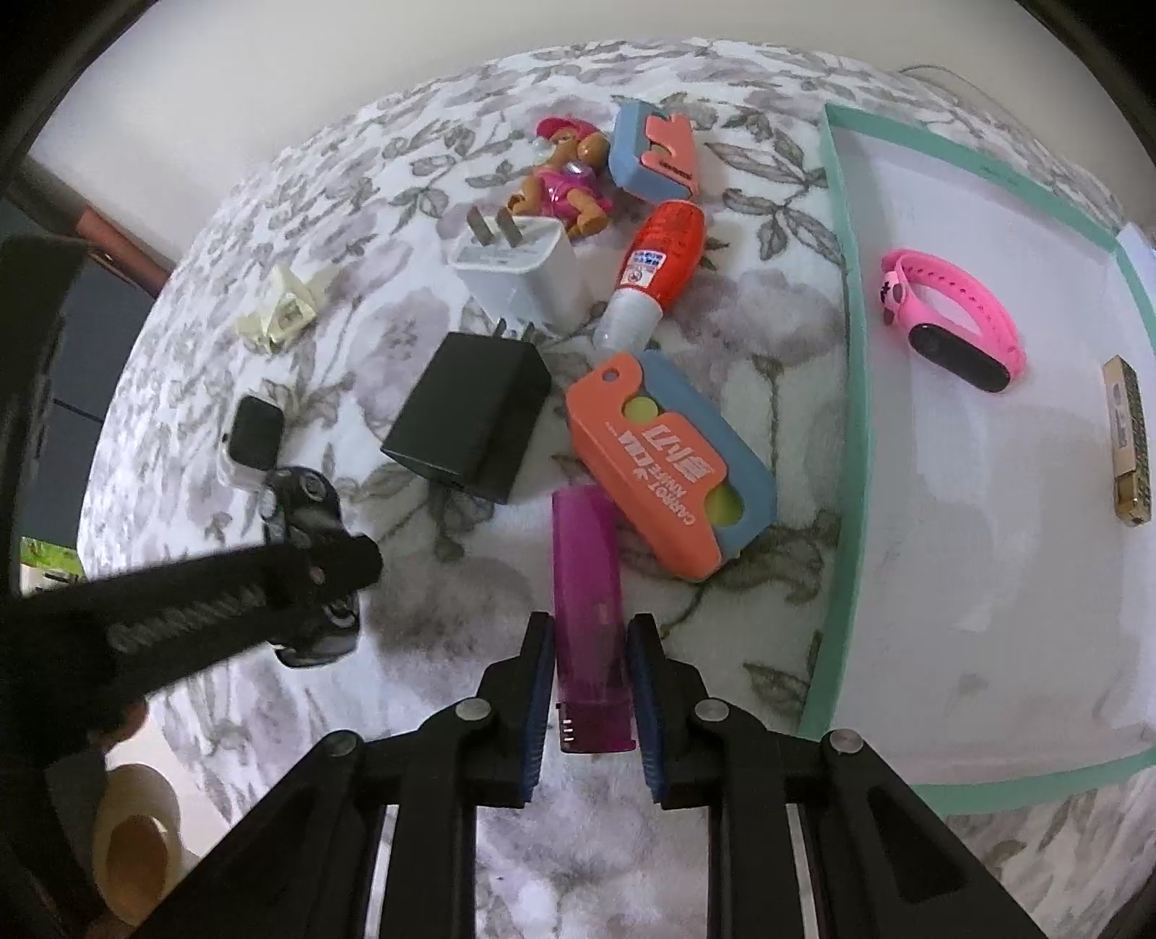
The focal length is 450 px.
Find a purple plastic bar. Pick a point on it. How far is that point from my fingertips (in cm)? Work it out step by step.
Where the fingertips would meet: at (589, 630), depth ~ 12.9 cm
Purple plastic bar: at (584, 564), depth ~ 12.6 cm
Forward = object depth - fingertip depth = 12.6 - 12.9 = -0.3 cm
Right of the fingertips ~ -0.2 cm
Down from the fingertips ~ -2.1 cm
Total distance = sqrt(forward**2 + right**2 + down**2) = sqrt((-0.3)**2 + (-0.2)**2 + (-2.1)**2) = 2.1 cm
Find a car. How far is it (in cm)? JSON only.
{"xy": [304, 506], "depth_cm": 13.3}
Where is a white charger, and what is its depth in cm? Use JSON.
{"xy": [517, 275], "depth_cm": 13.0}
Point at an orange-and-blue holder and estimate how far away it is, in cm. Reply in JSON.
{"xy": [665, 463], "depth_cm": 12.2}
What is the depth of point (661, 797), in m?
0.065
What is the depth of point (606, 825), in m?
0.120
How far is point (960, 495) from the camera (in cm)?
11.2
